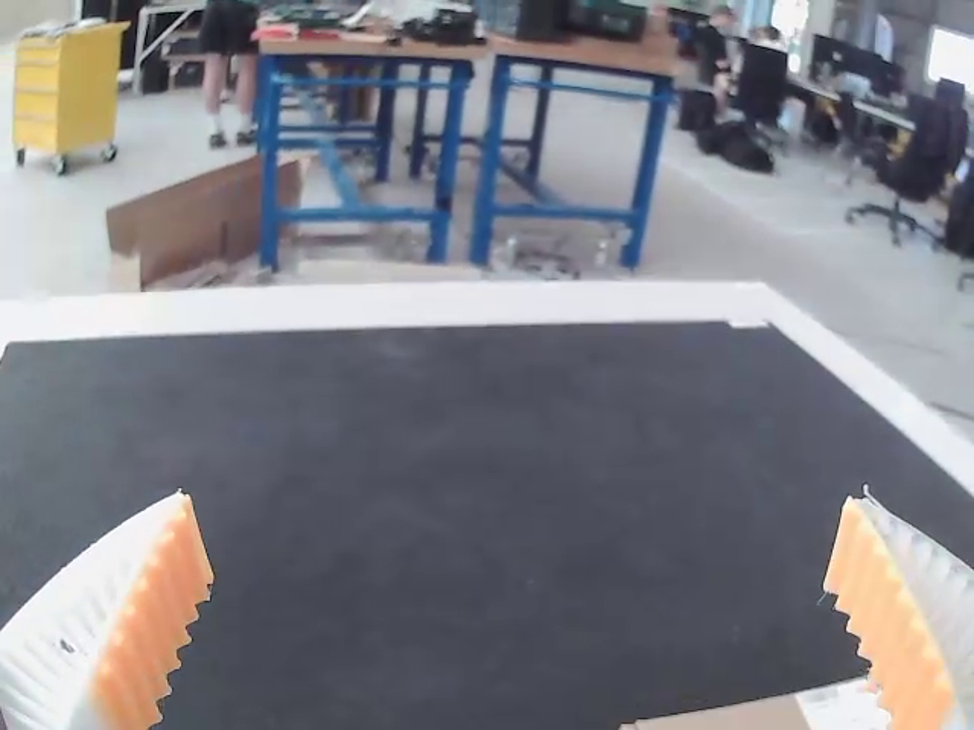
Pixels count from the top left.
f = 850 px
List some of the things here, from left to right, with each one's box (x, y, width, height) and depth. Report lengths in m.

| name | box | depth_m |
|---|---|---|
| yellow tool cart | [12, 21, 116, 154] | 4.247 |
| cardboard box | [107, 157, 199, 130] | 3.122 |
| blue workbench | [256, 40, 229, 229] | 5.900 |
| blue workbench | [409, 38, 267, 231] | 3.317 |
| black backpack | [697, 122, 78, 51] | 6.958 |
| black office chair | [735, 44, 53, 99] | 6.902 |
| black office chair | [836, 93, 28, 65] | 6.866 |
| black office chair | [846, 99, 122, 146] | 5.848 |
| computer monitor | [907, 93, 23, 27] | 5.886 |

